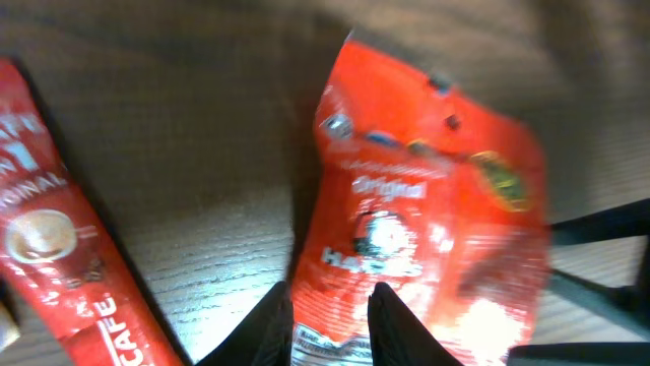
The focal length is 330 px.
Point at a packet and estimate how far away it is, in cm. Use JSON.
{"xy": [430, 227], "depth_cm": 11.7}
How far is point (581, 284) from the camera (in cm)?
16.3
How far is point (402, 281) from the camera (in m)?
0.114
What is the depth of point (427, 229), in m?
0.117
